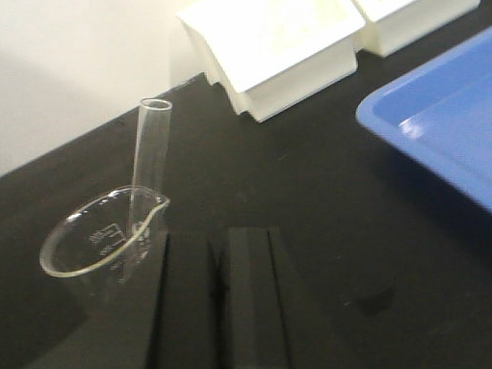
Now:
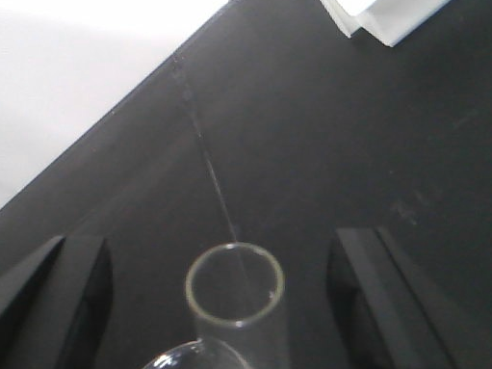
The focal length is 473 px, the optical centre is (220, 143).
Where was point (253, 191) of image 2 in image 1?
hidden
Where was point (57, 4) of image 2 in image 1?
[46, 56]
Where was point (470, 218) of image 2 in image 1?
[274, 199]
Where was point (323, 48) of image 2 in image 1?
[224, 121]
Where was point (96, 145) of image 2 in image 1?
[38, 170]
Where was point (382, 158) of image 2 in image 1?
[240, 175]
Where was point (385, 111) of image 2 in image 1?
[248, 153]
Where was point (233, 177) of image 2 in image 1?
hidden
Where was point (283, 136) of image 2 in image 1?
[186, 165]
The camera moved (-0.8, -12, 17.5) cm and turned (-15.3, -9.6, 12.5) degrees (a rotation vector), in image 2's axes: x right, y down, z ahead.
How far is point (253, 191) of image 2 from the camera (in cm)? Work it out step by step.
In image 1: hidden, so can't triangulate
Depth by eye ≈ 36.3 cm
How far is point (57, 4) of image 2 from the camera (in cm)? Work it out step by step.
In image 1: (46, 56)
Lens distortion: small
Without the rotation = (46, 56) rotated by (15.3, 9.6, -12.5) degrees = (93, -42)
Parallax in y = -42 − 4 = -46 px
Pixels from centre = -42 − 143 = -185 px
Depth = (focal length × move down − pixels from centre × move ahead) / parallax = (473 × (-12) − (-185) × 17.5) / (-46) = (-5676 − (-3237.5)) / (-46) = -2438.5 / (-46) = 53.0 cm
